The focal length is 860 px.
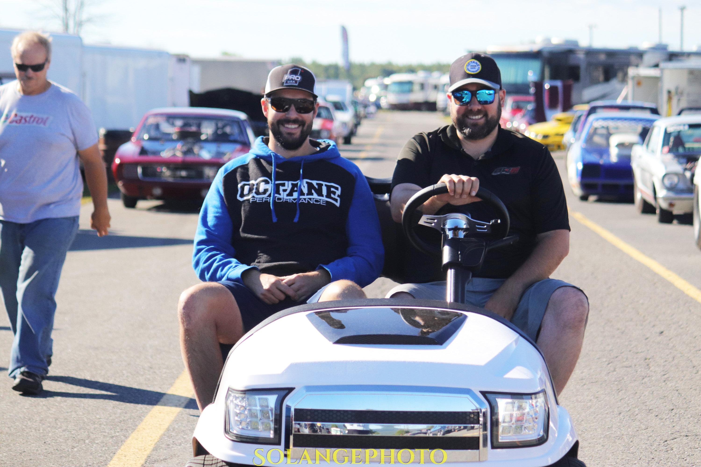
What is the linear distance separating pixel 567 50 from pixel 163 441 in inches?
1229

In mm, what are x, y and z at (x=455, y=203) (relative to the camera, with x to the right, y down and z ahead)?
(418, -121, 3430)

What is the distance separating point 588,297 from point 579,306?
13.8 feet

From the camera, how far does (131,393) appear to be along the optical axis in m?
4.88

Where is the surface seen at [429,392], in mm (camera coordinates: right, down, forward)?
(222, 445, 2398)

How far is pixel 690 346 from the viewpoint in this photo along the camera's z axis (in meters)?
5.86

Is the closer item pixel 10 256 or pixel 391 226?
pixel 391 226

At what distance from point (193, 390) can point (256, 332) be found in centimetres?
178

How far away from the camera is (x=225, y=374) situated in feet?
8.85

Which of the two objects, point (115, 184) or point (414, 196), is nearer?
point (414, 196)

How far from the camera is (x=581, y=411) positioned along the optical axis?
180 inches

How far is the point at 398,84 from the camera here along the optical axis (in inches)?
2968

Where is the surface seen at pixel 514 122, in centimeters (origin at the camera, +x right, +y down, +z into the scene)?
(645, -437, 3384)

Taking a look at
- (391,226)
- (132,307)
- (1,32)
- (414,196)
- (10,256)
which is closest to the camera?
(414,196)

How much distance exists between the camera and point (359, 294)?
11.4 feet

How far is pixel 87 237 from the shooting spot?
10977mm

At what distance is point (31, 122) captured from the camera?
16.2 ft

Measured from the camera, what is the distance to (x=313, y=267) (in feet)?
12.8

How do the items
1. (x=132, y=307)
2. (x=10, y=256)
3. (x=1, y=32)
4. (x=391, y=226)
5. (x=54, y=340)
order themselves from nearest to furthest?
1. (x=391, y=226)
2. (x=10, y=256)
3. (x=54, y=340)
4. (x=132, y=307)
5. (x=1, y=32)

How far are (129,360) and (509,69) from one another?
97.3 ft

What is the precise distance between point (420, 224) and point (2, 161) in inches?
107

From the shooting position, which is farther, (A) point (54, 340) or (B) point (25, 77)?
(A) point (54, 340)

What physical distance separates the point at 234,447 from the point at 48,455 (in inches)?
72.1
